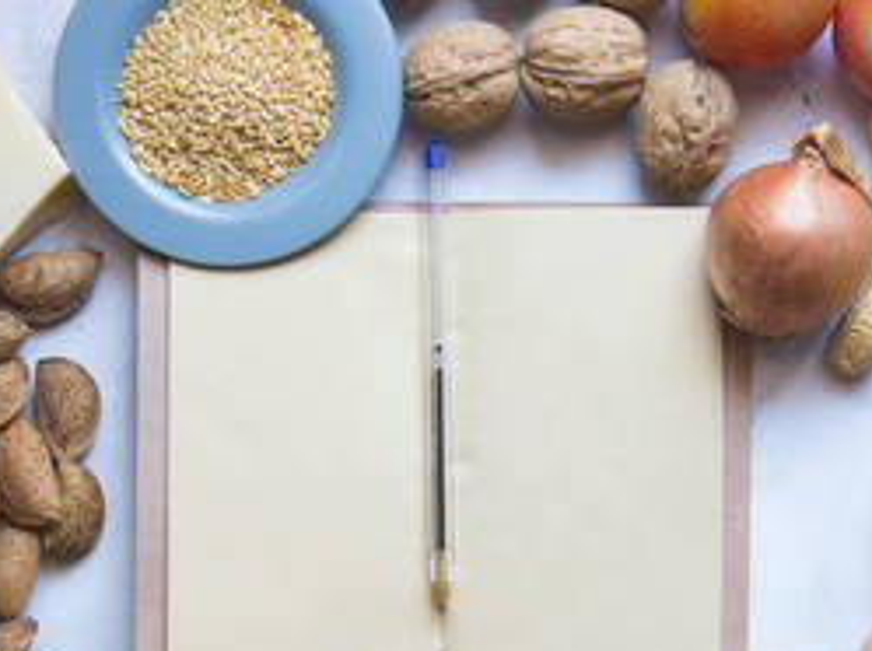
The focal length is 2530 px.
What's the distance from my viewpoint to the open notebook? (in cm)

82.9cm

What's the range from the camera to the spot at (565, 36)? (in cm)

82.0cm

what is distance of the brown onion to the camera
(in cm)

78.7cm

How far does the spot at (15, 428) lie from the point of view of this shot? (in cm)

82.9cm

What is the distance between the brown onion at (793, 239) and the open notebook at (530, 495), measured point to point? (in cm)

12.1cm

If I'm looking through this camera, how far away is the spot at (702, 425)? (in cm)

82.8cm

